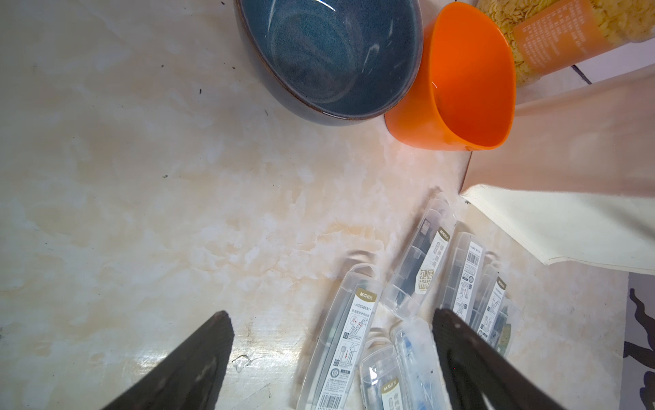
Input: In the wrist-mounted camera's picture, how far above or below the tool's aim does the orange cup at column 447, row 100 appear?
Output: Should be 6.1 centimetres up.
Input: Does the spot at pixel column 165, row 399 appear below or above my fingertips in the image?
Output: In the image, the spot at pixel column 165, row 399 is below the fingertips.
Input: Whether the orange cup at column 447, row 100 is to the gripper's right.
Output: Yes
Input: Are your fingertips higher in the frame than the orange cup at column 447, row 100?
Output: No.
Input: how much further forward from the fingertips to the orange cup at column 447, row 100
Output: Something like 22.7 centimetres.
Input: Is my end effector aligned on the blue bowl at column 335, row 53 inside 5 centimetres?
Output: No
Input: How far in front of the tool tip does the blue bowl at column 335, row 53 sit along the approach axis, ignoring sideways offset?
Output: Still 18.2 centimetres.
